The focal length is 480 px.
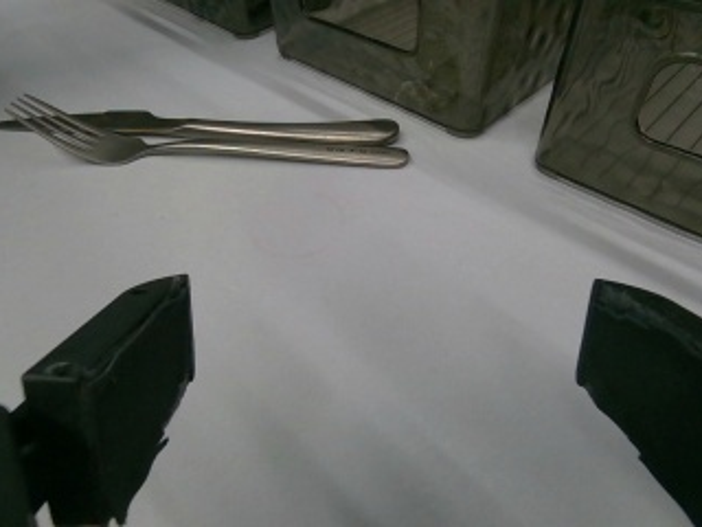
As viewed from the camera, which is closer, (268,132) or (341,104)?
(268,132)

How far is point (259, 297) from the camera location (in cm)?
17.1

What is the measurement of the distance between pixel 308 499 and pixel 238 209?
12.3cm

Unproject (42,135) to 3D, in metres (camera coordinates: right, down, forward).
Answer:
(-0.166, -0.069, 0.250)

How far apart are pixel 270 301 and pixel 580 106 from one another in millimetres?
138

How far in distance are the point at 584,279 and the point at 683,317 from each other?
9.8 cm

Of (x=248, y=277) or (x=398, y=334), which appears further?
(x=248, y=277)

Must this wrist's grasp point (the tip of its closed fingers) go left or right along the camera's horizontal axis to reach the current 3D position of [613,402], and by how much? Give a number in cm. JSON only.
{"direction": "right", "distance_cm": 4.1}

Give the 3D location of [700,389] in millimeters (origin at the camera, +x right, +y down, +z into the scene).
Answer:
(48, 17, 66)

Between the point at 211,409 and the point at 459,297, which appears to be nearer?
the point at 211,409

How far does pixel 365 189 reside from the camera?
0.681ft

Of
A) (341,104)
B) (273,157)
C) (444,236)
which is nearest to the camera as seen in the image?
(444,236)

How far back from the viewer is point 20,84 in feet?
0.968

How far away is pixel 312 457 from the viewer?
0.433ft

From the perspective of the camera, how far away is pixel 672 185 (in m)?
0.175

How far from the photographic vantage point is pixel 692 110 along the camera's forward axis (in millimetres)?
228

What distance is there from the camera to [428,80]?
0.224 m

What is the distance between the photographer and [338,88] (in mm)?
267

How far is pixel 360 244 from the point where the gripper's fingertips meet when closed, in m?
0.075

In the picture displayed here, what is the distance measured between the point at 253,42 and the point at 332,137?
0.134 metres

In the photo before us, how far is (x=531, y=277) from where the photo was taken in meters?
0.170

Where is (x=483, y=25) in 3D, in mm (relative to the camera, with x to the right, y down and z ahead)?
(54, -97, 194)

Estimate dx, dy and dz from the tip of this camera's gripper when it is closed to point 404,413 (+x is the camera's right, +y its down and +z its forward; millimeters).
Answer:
(10, 37, 26)

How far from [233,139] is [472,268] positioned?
0.134 m

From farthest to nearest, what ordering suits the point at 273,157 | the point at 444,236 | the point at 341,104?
1. the point at 341,104
2. the point at 273,157
3. the point at 444,236

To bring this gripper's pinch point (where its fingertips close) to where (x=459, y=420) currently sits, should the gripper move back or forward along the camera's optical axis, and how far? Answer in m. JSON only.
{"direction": "forward", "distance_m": 0.024}

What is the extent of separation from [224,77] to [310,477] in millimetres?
240
